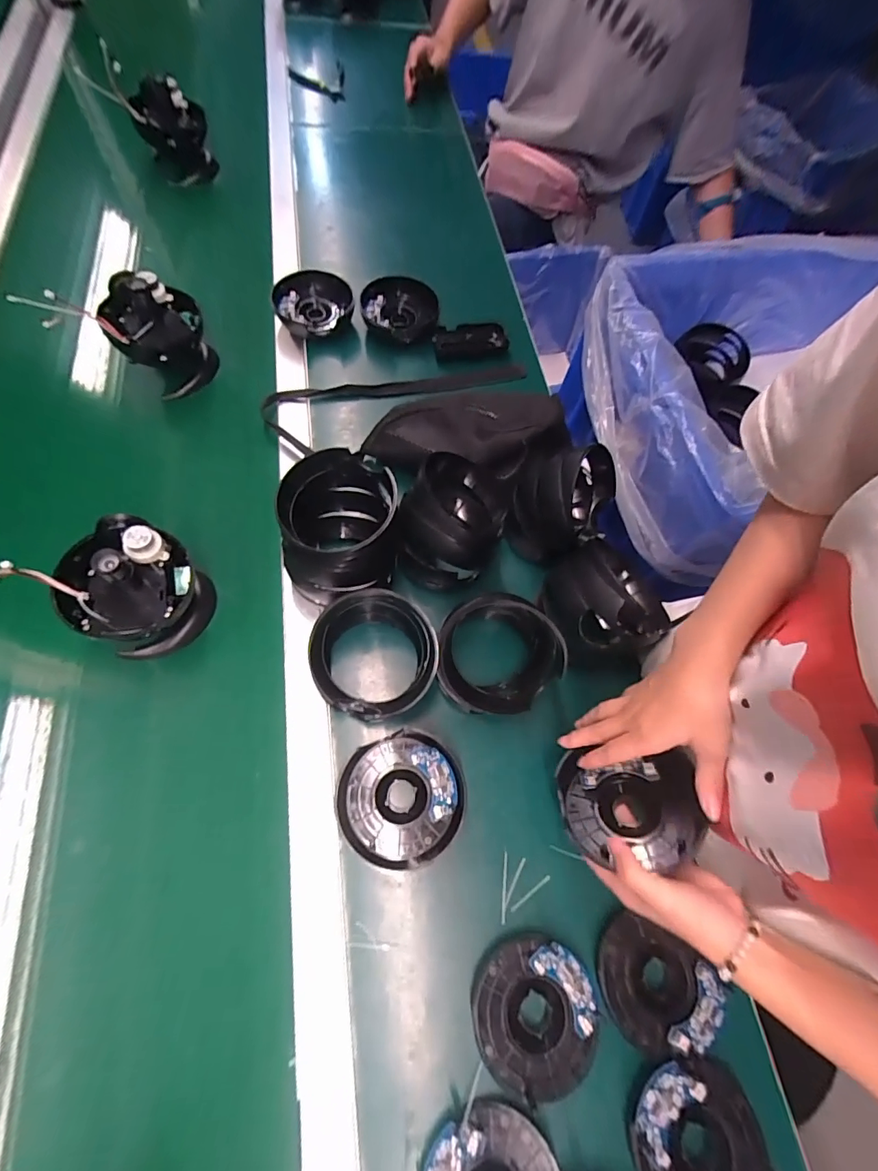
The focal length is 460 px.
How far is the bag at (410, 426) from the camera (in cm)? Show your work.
Opposite edges: (289, 445), (563, 412)
Actual span ≈ 35.0 cm
Apparent span = √((563 − 289)² + (445 − 412)²) = 276 px
Depth = focal length × actual span / apparent span = 460 × 35.0 / 276 = 58.3 cm
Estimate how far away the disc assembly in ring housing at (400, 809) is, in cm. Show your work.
Opposite edges: (402, 729), (402, 872)
Actual span ≈ 13.3 cm
Apparent span = 872 − 729 = 143 px
Depth = focal length × actual span / apparent span = 460 × 13.3 / 143 = 42.8 cm
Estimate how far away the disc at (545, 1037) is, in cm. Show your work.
Opposite edges: (532, 930), (533, 1107)
Actual span ≈ 14.4 cm
Apparent span = √((533 − 532)² + (1107 − 930)²) = 177 px
Depth = focal length × actual span / apparent span = 460 × 14.4 / 177 = 37.4 cm
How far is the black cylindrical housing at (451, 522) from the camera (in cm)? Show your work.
Opposite edges: (444, 452), (444, 592)
Actual span ≈ 15.4 cm
Apparent span = 592 − 452 = 140 px
Depth = focal length × actual span / apparent span = 460 × 15.4 / 140 = 50.6 cm
